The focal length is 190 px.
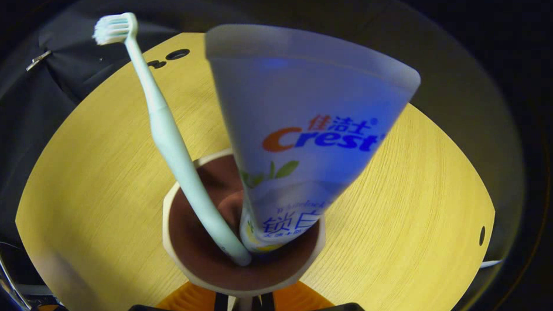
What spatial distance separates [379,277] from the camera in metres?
0.144

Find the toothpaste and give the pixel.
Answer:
(311, 118)

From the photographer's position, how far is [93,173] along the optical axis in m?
0.173

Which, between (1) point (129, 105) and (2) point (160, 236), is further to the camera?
(1) point (129, 105)

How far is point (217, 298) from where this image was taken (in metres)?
0.069

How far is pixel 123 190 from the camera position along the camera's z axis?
0.551ft

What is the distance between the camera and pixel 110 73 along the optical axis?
15.54 inches

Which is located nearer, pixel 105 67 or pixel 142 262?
pixel 142 262

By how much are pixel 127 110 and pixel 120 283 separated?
0.967 feet

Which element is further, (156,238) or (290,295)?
(156,238)

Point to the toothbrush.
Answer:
(167, 135)

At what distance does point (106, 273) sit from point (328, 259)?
10.32 inches

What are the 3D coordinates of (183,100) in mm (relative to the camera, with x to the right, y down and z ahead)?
(-131, -97, 242)

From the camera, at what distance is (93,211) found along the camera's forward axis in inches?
5.77

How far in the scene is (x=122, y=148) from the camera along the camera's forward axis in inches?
7.72

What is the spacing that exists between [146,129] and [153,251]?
181mm

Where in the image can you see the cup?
[170,241]

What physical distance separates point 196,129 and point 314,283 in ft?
0.778

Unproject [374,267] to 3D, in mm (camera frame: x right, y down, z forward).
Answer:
(116, 128, 151)

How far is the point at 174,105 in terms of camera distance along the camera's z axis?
23.6 centimetres
